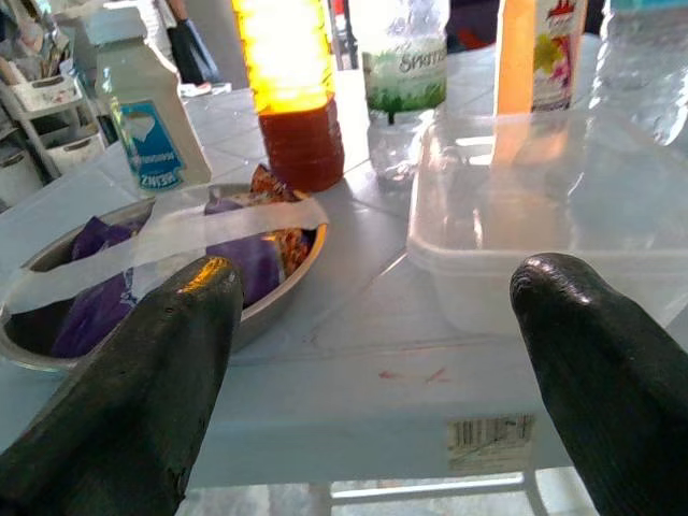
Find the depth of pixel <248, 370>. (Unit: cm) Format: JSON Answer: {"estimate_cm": 19.3}
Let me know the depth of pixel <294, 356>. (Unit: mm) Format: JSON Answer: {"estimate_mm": 197}
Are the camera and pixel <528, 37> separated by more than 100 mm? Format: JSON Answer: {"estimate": true}
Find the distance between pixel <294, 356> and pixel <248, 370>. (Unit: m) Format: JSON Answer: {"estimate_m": 0.021}
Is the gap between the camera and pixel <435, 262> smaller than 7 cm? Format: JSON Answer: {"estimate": false}
